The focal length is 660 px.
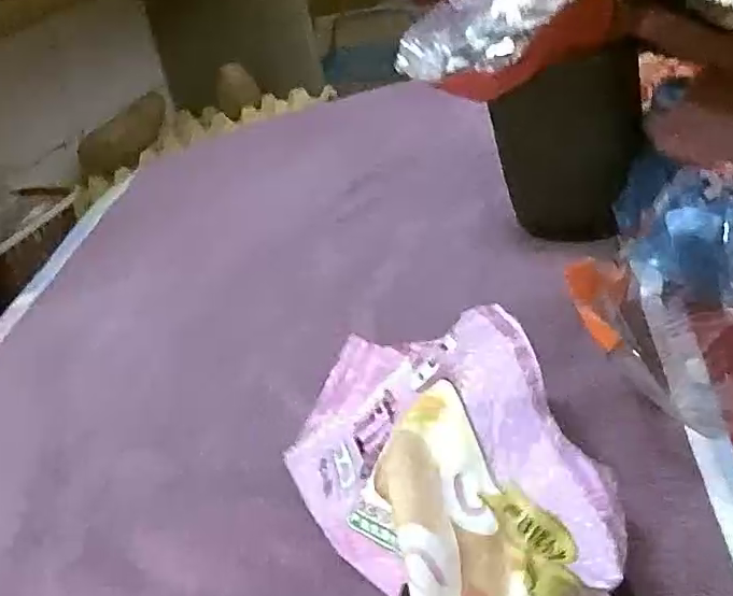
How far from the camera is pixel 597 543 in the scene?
104 mm

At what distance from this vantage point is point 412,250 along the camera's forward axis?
0.27 m

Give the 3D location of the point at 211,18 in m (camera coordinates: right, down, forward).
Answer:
(-0.227, -0.390, 0.852)

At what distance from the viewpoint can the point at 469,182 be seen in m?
0.32

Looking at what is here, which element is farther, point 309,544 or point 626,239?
point 626,239

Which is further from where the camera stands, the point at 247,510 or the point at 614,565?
the point at 247,510

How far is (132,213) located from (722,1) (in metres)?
0.38

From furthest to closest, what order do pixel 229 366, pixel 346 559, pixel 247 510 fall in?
pixel 229 366
pixel 247 510
pixel 346 559

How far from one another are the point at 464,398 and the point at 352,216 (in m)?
0.20

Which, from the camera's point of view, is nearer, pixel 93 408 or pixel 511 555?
pixel 511 555

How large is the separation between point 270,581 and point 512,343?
0.268ft

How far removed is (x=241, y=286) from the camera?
0.29 m

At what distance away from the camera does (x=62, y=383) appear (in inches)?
10.70

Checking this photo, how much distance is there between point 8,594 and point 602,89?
0.26m

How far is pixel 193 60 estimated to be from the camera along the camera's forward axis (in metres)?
0.91

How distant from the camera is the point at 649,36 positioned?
0.20m

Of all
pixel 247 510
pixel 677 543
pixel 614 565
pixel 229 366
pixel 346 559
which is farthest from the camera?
pixel 229 366

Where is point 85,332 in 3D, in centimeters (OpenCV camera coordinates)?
(-13.8, 1.1, 30.6)

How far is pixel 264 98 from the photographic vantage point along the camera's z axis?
0.85 meters

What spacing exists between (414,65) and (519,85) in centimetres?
3.6

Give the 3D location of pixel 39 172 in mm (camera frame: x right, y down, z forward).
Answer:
(-420, -175, 767)

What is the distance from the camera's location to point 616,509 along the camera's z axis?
11.1 centimetres

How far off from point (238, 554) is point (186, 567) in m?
0.02
